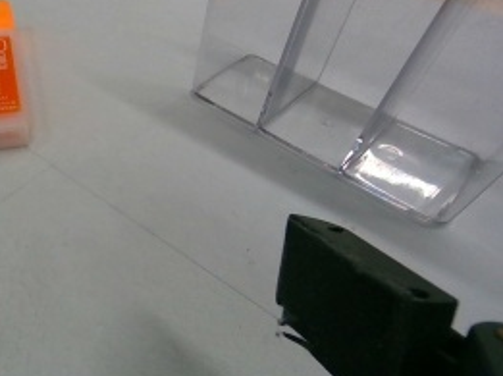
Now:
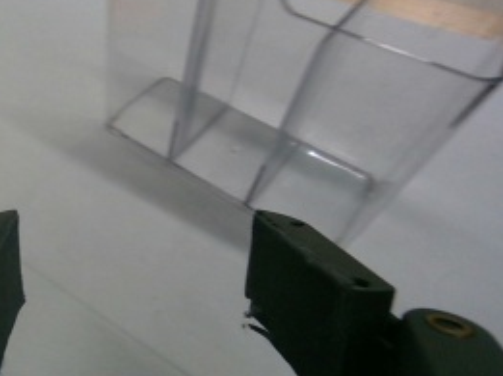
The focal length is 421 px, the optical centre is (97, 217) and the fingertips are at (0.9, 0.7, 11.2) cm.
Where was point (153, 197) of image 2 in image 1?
[242, 159]
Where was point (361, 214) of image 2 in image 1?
[466, 190]
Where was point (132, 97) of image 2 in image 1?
[217, 70]
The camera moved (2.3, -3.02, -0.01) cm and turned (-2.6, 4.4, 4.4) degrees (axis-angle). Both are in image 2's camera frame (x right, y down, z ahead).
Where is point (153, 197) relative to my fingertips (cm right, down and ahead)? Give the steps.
Same point in image 1: (242, 159)
Lens distortion: small
Without the rotation = (242, 159) rotated by (2.6, -4.4, -4.4) degrees = (202, 131)
Disparity in y = 131 - 197 = -66 px
Pixels from centre = 131 - 217 = -86 px
Depth = (focal length · move down - pixels from centre · move ahead) / disparity = (421 · (-3.02) - (-86) · (-0.01)) / (-66) = (-1271.42 - 0.86) / (-66) = -1272.28 / (-66) = 19.3 cm
Right of the camera = (x - centre x) · depth / focal length = (153 - 97) · 19.3 / 421 = 2.6 cm
Down from the camera = (y - centre y) · depth / focal length = (197 - 217) · 19.3 / 421 = -0.9 cm
From the fingertips = (right, down, depth) - fingertips = (2.6, -0.9, 19.3) - (0.9, 0.7, 11.2) = (1.7, -1.6, 8.1) cm
Between the fingers? no
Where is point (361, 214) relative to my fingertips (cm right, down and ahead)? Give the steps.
Same point in image 1: (466, 190)
Lens distortion: small
Without the rotation = (466, 190) rotated by (2.6, -4.4, -4.4) degrees = (410, 147)
Disparity in y = 147 - 214 = -67 px
Pixels from centre = 147 - 217 = -70 px
Depth = (focal length · move down - pixels from centre · move ahead) / disparity = (421 · (-3.02) - (-70) · (-0.01)) / (-67) = (-1271.42 - 0.7) / (-67) = -1272.12 / (-67) = 19.0 cm
Right of the camera = (x - centre x) · depth / focal length = (361 - 97) · 19.0 / 421 = 11.9 cm
Down from the camera = (y - centre y) · depth / focal length = (214 - 217) · 19.0 / 421 = -0.1 cm
From the fingertips = (right, down, depth) - fingertips = (11.9, -0.1, 19.0) - (0.9, 0.7, 11.2) = (11.0, -0.8, 7.8) cm
Between the fingers? no
